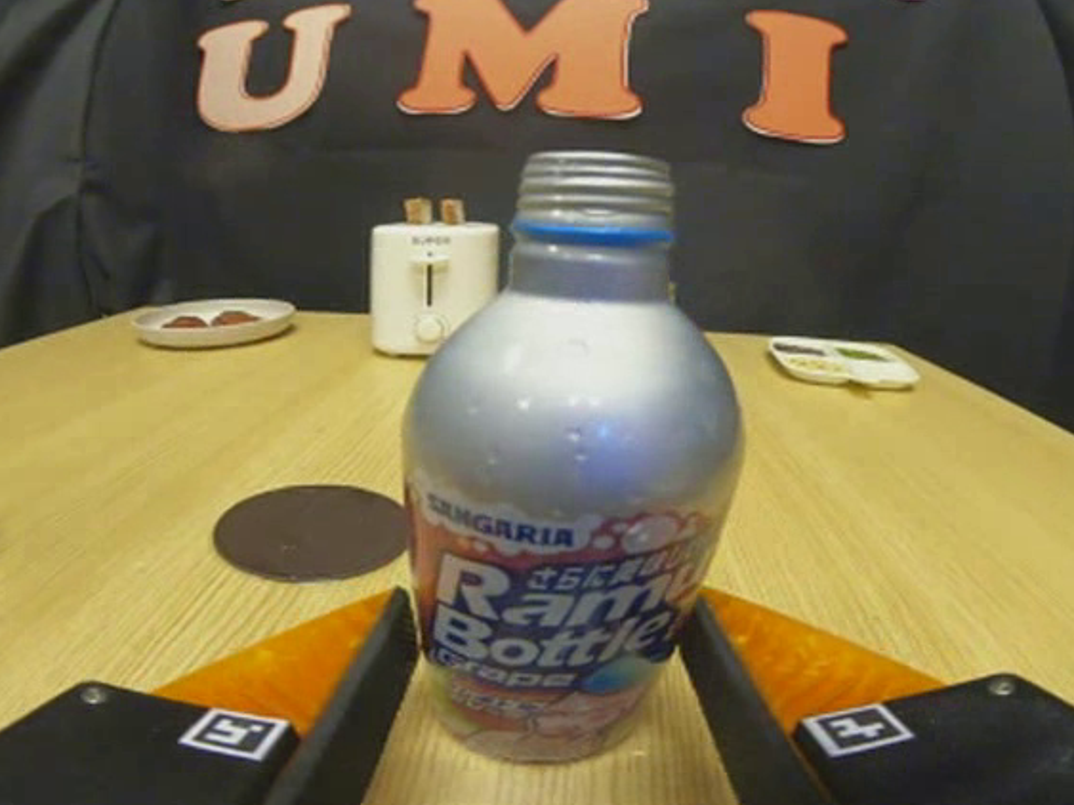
Estimate the camera's range to the upright bottle. 9.9 centimetres
Say the depth of the worktop. 29.0 centimetres
Between the worktop seen at [971, 514] and the upright bottle seen at [567, 475], what's the distance? 33.2 centimetres
Across, is the upright bottle bigger than 10 centimetres? No
